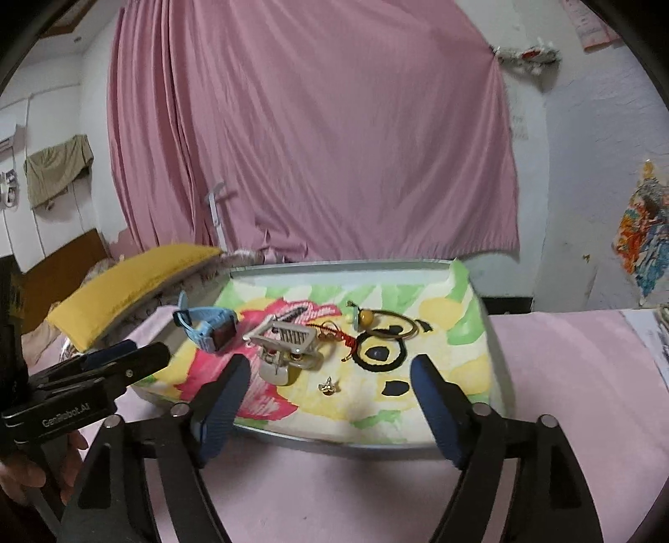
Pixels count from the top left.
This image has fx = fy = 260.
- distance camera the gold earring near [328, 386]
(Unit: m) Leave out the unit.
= 0.213
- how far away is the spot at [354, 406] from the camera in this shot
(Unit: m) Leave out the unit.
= 0.191
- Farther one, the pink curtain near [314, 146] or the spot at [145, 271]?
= pink curtain near [314, 146]
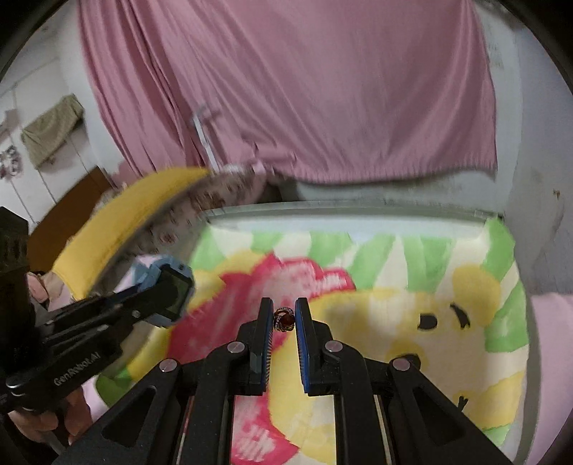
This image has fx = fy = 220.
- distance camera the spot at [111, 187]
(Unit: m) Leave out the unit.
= 1.875
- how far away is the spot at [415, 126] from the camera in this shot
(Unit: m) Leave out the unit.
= 0.738
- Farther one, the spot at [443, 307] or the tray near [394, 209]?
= tray near [394, 209]
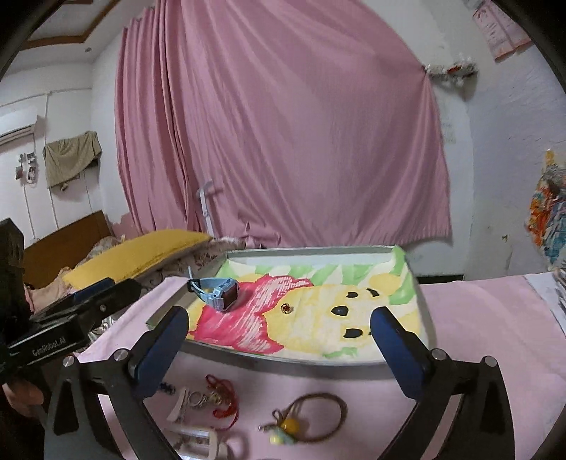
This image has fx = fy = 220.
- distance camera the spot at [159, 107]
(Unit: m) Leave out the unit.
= 1.148
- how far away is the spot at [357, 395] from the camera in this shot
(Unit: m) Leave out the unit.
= 0.161
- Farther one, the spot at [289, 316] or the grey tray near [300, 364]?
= spot at [289, 316]
